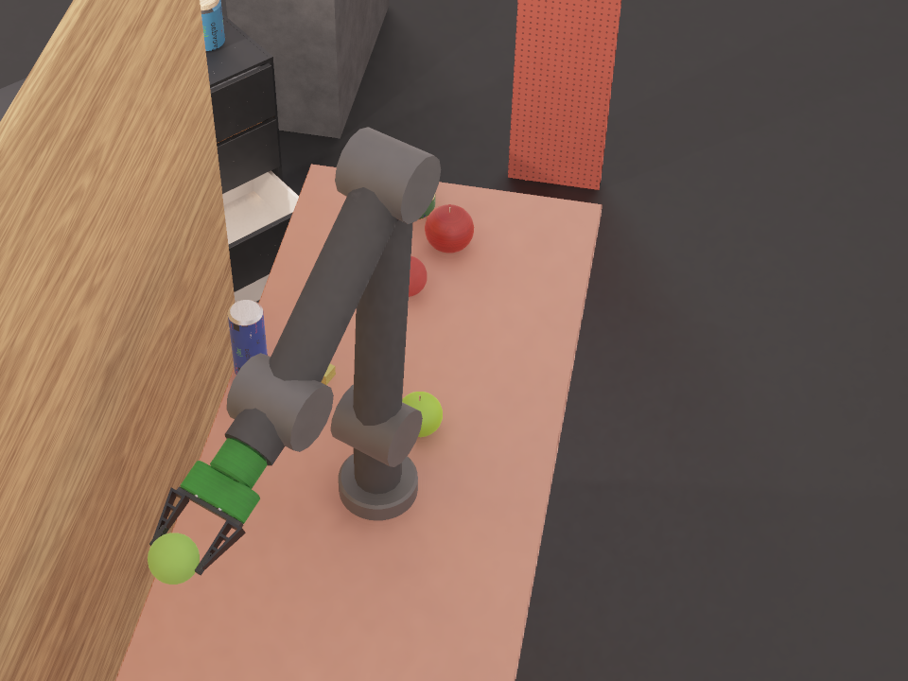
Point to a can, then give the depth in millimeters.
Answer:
(246, 331), 2376 millimeters

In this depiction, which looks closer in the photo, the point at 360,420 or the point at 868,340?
the point at 360,420

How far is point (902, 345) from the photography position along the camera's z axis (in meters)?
3.807

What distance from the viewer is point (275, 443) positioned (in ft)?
6.177

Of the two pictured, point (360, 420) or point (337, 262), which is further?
point (360, 420)

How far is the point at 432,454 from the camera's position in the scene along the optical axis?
237.2 centimetres

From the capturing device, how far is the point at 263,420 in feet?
6.160

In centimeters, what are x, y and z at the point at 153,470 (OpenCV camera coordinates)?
(-51.9, 22.5, 275.2)

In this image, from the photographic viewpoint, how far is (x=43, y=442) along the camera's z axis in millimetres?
2204

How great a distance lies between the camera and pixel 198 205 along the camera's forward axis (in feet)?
9.120

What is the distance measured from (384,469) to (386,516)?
0.270ft

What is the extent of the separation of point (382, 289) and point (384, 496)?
0.395 metres

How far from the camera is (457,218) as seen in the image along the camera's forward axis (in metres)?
2.617

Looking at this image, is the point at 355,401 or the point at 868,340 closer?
the point at 355,401

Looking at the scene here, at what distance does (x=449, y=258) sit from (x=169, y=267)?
18.47 inches

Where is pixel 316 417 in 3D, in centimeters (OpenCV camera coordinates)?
(-16.5, 9.3, 191.2)

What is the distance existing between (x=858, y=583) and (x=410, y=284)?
1350mm

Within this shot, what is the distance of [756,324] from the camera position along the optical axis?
384.5cm
